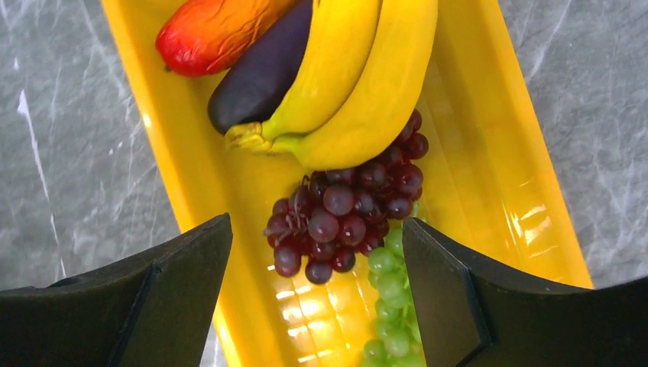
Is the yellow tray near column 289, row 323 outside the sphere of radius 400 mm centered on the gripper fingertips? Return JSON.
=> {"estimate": false}
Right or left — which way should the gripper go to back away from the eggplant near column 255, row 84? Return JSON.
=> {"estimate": "right"}
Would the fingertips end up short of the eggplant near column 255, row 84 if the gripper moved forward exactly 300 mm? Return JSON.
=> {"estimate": false}
